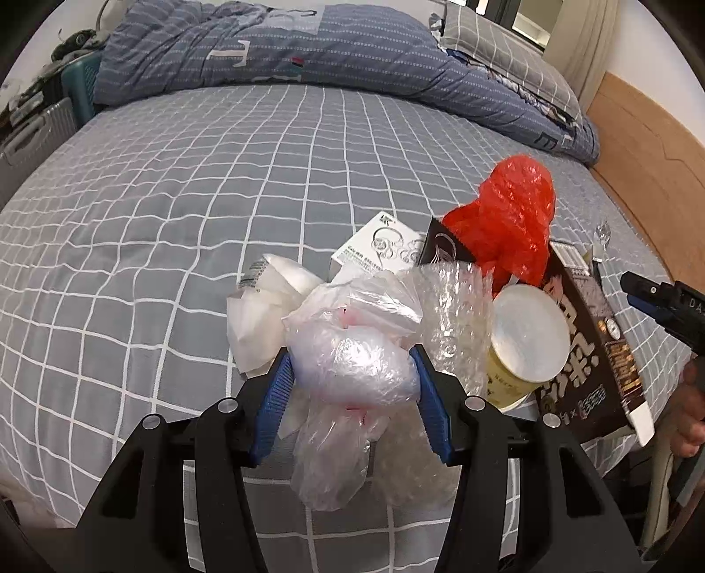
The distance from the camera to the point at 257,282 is 0.16 m.
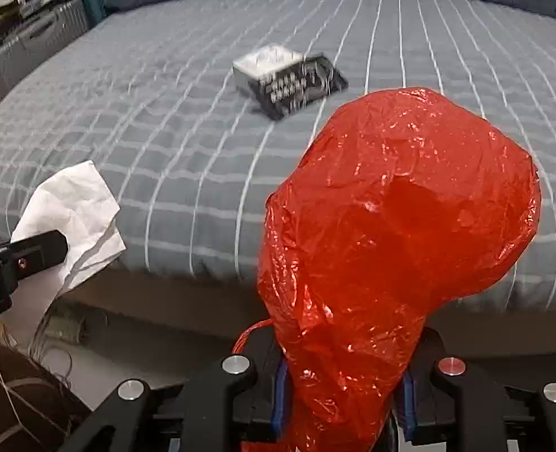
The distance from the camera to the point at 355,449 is 0.08 m.
